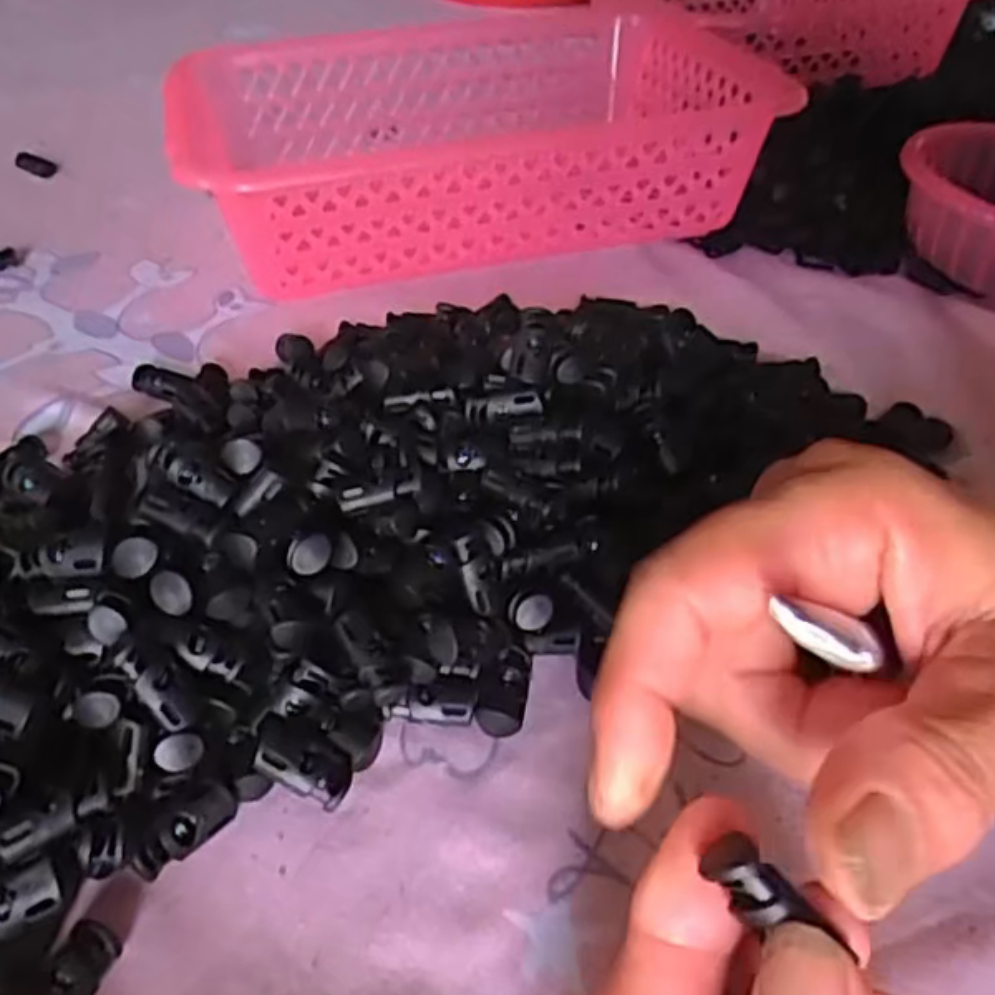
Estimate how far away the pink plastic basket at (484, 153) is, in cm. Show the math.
Opposite edges: (170, 174), (806, 99)
Physical span ≈ 36.0 cm
Apparent span = √((806 - 170)² + (174 - 99)²) = 640 px
Focal length ≈ 940 px
Depth = focal length · physical span / apparent span = 940 · 36.0 / 640 = 52.9 cm
